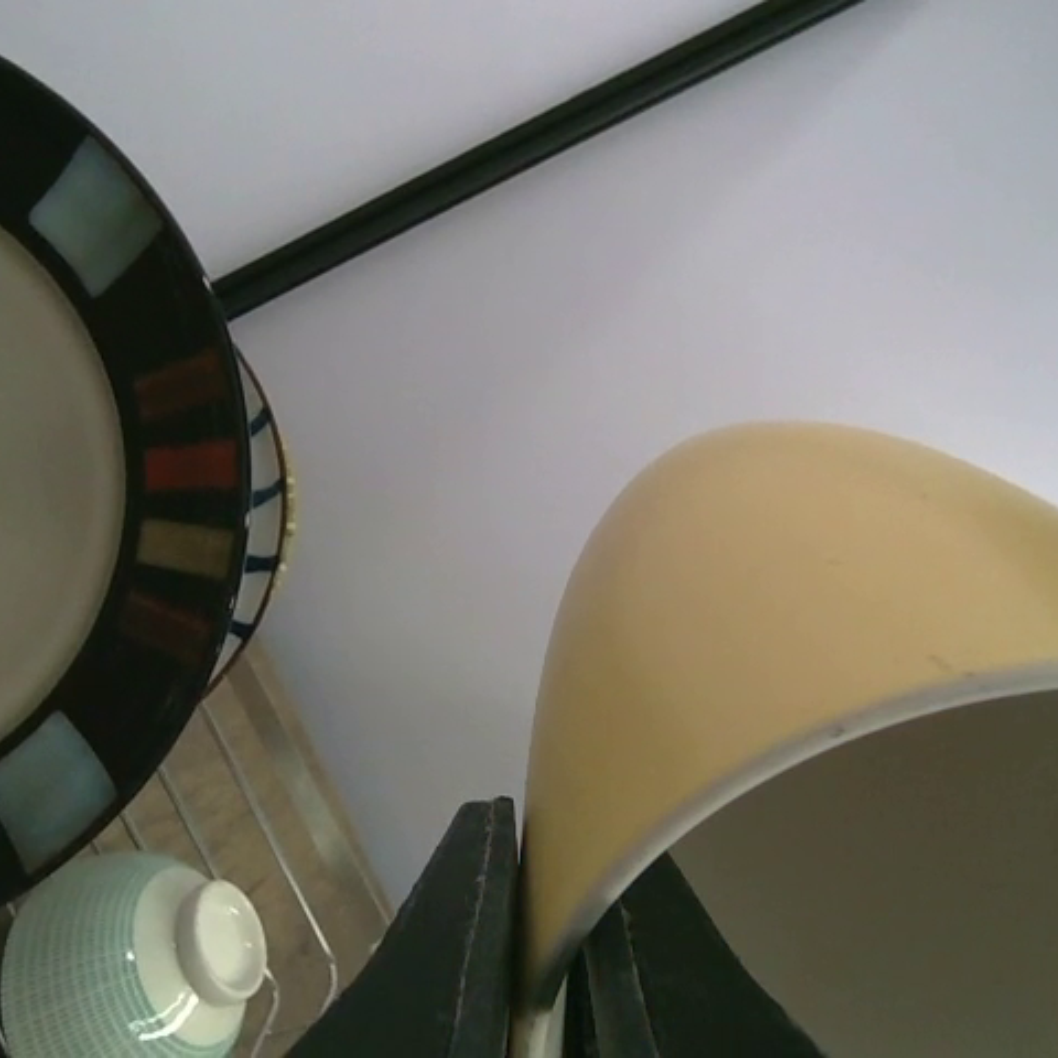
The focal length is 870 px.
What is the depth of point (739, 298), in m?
0.779
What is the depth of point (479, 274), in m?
0.784
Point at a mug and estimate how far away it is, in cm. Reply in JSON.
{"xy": [973, 876], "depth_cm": 12.4}
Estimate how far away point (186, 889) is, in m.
0.359
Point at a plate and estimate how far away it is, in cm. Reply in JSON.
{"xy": [42, 441], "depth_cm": 20.9}
